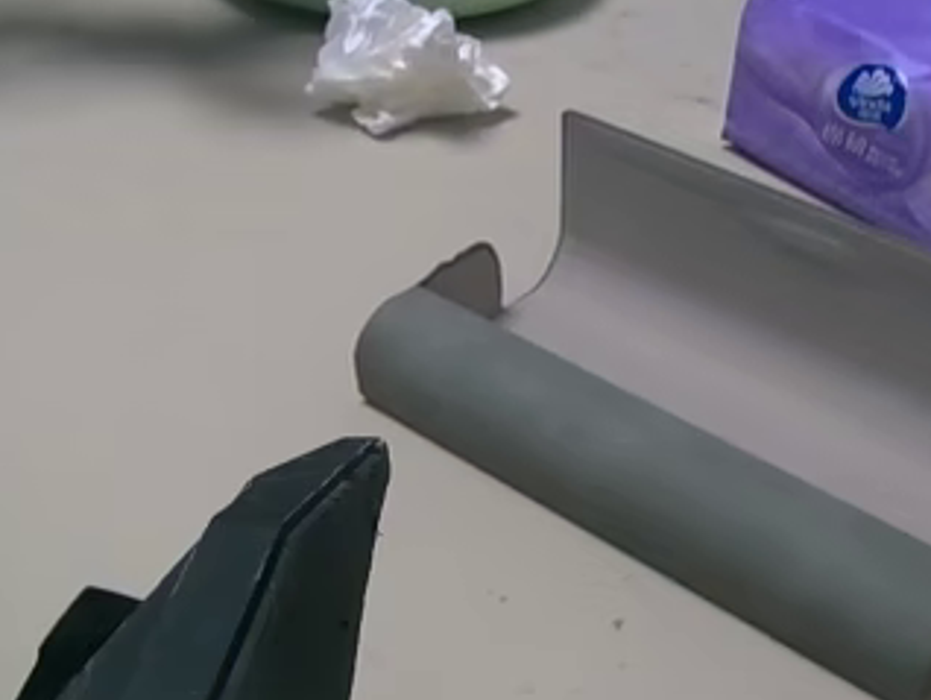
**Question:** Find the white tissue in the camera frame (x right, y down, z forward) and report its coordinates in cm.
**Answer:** (-6.1, -11.5, 40.2)

